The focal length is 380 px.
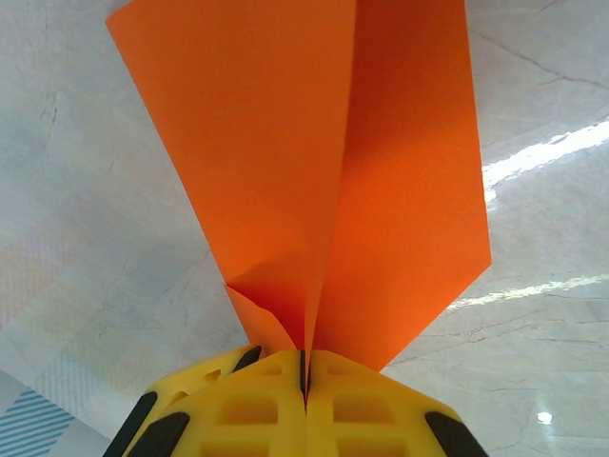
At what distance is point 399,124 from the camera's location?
100 millimetres

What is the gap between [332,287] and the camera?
0.149 metres

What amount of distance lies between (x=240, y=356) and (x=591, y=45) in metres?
0.131

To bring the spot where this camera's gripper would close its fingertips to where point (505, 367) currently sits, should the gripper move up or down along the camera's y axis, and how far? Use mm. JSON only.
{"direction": "down", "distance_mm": 21}

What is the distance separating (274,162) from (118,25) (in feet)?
0.201

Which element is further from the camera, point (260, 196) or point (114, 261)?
point (114, 261)

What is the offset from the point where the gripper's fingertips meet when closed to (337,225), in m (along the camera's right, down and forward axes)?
(0.011, -0.037, 0.035)

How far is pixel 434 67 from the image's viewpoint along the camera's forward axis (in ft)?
0.290

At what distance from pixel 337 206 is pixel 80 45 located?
9.8 centimetres

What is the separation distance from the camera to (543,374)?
14.6 centimetres

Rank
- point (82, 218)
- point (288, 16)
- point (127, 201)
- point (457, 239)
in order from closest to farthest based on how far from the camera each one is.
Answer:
point (288, 16)
point (457, 239)
point (127, 201)
point (82, 218)

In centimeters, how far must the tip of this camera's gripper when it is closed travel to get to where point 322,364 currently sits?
1.3

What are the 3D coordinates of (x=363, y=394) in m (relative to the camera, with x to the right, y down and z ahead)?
(0.012, 0.031, 0.070)

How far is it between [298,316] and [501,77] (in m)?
0.116

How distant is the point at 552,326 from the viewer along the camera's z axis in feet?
0.424

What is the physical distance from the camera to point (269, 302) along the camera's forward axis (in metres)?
0.166

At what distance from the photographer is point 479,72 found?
0.286 feet

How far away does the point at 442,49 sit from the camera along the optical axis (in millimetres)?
86

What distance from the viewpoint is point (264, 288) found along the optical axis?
163 millimetres

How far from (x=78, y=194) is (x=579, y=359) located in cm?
21.9

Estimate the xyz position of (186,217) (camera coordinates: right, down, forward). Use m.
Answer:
(-0.048, -0.005, 0.158)

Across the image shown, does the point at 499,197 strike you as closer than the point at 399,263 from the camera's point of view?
Yes

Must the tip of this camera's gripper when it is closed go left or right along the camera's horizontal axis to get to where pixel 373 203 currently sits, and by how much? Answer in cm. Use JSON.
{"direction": "right", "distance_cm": 2.2}

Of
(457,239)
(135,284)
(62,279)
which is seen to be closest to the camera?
(457,239)

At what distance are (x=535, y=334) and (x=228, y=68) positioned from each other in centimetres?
13.8

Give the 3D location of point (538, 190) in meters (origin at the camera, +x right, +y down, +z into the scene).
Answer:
(0.065, -0.011, 0.100)

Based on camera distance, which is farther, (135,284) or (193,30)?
(135,284)
